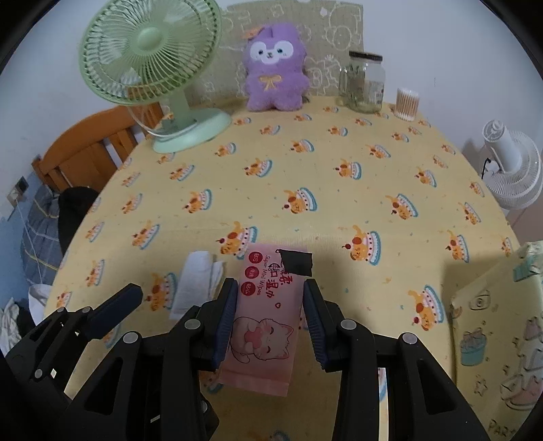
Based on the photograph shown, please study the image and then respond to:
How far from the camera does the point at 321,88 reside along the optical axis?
0.430 meters

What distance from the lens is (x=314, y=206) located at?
0.696 feet

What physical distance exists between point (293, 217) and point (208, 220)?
0.291ft

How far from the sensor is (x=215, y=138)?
0.340m

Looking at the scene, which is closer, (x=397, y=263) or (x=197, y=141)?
(x=397, y=263)

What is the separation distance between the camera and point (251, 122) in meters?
0.366

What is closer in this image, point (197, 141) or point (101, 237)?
point (101, 237)

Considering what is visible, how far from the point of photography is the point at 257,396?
113 millimetres

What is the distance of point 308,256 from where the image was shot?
0.129m

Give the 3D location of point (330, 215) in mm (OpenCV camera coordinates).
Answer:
(61, -17, 203)

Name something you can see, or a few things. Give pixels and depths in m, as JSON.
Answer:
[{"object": "pink wipes pack", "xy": [267, 311], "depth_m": 0.111}]

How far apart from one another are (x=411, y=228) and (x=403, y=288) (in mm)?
71

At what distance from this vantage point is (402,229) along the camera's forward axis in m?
0.182

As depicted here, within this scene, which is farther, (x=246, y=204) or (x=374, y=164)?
(x=374, y=164)

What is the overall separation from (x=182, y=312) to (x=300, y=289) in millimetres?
104

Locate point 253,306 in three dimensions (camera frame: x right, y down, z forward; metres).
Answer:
(-0.009, 0.042, 0.113)

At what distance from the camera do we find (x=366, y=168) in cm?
24.4

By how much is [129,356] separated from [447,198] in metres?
0.333
